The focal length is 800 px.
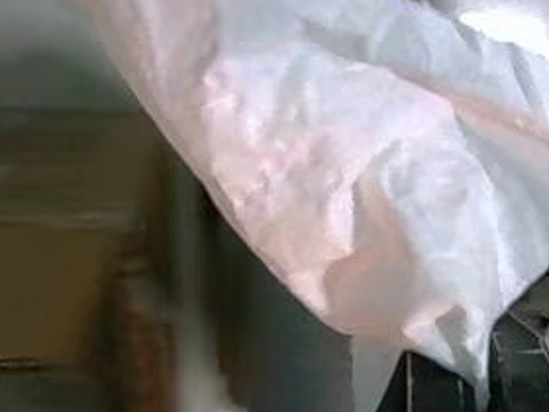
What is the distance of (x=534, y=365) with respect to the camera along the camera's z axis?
0.080 meters

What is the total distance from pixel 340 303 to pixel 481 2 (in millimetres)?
598

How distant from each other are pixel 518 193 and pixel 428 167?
14 millimetres

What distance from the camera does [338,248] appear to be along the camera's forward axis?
9.8 cm

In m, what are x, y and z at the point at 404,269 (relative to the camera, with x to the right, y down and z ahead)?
(0.015, 0.007, 0.090)

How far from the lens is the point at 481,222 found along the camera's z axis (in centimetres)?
9.6

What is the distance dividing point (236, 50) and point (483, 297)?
4.2cm

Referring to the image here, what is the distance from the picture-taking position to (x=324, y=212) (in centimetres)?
9.9

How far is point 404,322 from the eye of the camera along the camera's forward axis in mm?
87

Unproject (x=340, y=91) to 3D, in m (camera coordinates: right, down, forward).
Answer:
(0.008, -0.014, 0.100)

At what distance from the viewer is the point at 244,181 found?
0.102 m

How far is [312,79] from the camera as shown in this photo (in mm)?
100

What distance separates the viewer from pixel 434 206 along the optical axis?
0.094 m

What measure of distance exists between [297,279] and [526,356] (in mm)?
30

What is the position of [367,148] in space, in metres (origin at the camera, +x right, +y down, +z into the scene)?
(0.012, -0.007, 0.098)

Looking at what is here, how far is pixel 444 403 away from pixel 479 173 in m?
0.035

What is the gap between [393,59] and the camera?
106mm
